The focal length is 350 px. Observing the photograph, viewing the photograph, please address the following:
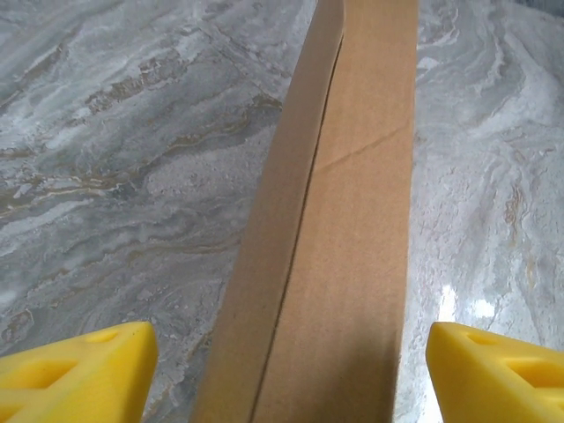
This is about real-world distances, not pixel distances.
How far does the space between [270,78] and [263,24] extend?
0.330 ft

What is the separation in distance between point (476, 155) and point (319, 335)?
0.348 metres

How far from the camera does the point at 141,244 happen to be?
0.277 m

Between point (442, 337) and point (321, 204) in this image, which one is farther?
point (321, 204)

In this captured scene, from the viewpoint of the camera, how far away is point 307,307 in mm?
98

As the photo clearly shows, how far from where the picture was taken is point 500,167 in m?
0.363

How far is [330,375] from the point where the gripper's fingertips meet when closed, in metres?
0.014

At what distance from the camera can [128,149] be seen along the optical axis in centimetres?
32.0

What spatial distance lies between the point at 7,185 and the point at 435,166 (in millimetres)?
394

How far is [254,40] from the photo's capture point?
419mm

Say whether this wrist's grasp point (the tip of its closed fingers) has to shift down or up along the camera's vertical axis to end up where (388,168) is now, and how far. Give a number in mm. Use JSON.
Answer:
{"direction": "up", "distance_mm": 51}

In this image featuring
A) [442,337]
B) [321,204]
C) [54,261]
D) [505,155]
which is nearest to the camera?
[442,337]

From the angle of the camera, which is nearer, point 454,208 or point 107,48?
point 454,208

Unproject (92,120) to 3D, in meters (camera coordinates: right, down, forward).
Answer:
(-0.188, -0.089, 0.331)

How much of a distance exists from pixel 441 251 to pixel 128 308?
0.261 m

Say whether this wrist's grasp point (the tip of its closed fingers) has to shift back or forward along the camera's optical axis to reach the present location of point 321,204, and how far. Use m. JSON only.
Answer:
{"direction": "forward", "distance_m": 0.022}

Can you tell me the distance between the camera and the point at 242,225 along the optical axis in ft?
0.972

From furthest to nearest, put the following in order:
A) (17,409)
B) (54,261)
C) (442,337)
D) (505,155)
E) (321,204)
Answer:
(505,155) > (54,261) > (321,204) > (442,337) > (17,409)

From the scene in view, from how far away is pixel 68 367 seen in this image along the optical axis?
2.75 inches

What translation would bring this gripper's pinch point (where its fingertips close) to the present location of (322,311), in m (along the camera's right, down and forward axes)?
(0.009, -0.007, 0.006)

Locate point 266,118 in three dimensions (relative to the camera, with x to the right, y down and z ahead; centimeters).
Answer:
(-2.0, -9.7, 35.9)

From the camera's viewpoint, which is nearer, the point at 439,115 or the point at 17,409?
the point at 17,409

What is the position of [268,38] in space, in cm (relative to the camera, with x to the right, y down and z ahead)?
(-2.2, -21.4, 42.3)

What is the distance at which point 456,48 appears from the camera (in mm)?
460

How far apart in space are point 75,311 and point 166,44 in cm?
30.5

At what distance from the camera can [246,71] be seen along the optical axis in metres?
0.390

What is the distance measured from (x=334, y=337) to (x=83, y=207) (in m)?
0.267
